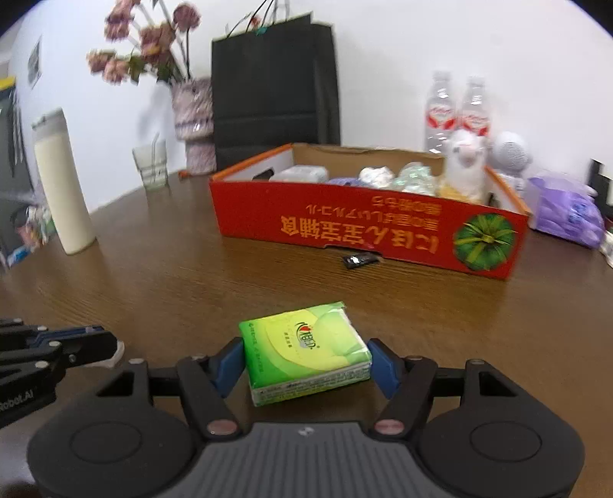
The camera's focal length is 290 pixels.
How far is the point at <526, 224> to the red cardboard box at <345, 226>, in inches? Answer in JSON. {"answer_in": 6.6}
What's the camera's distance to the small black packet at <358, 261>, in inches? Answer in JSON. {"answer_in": 10.0}
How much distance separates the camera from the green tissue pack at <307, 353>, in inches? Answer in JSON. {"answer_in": 5.0}
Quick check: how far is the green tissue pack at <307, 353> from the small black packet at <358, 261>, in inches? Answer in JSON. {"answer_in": 5.7}
